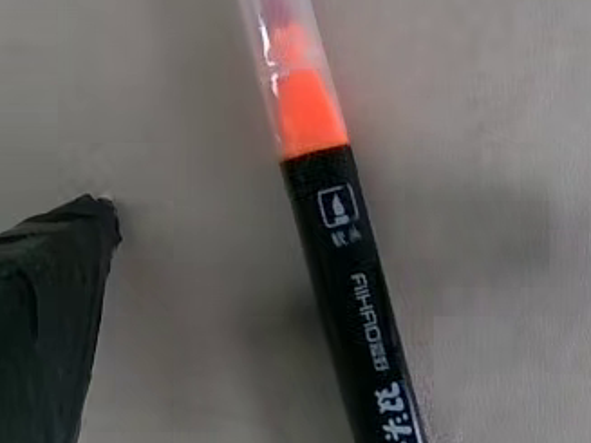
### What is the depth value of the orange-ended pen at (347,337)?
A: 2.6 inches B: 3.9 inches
B: 3.9 inches

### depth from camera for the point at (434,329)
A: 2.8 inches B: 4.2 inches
B: 4.2 inches

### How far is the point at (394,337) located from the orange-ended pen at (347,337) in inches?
0.4 inches.

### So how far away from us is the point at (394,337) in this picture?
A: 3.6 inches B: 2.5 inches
A: 3.6 inches

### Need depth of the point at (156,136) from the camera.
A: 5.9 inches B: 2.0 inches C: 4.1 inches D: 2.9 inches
C: 4.1 inches

